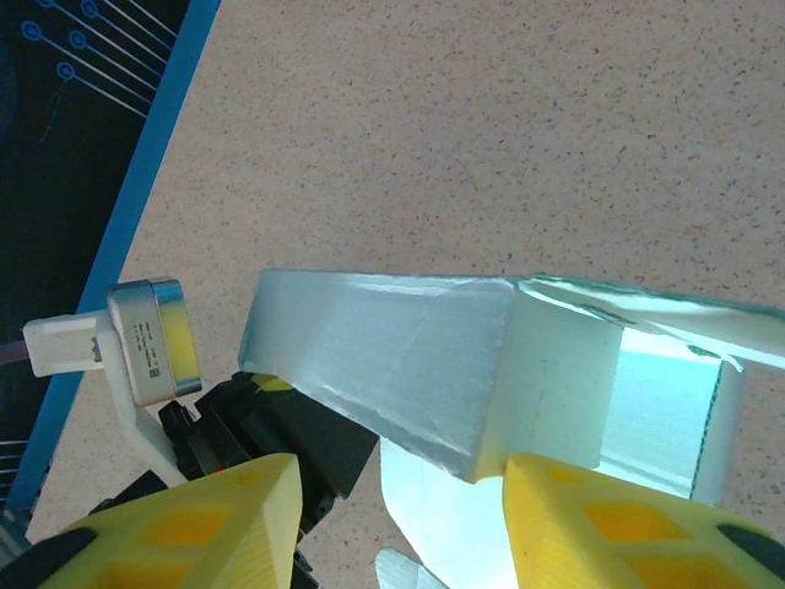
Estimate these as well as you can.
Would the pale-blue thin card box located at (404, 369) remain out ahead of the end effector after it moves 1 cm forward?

yes

